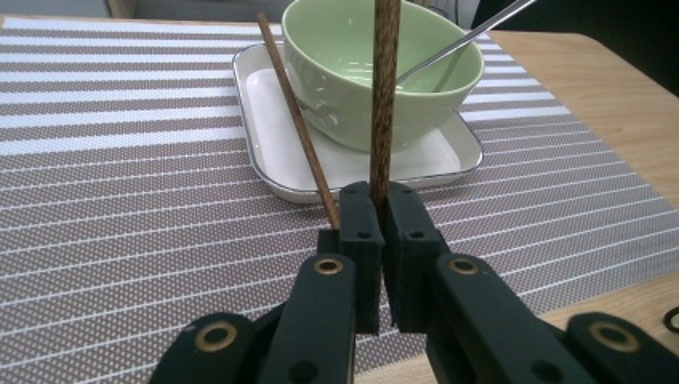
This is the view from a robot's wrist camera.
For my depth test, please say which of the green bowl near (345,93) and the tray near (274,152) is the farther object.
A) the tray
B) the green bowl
A) the tray
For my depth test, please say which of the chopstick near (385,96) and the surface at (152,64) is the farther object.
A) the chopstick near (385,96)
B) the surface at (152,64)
B) the surface at (152,64)
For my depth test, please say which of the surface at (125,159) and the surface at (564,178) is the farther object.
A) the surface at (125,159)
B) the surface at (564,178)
B) the surface at (564,178)
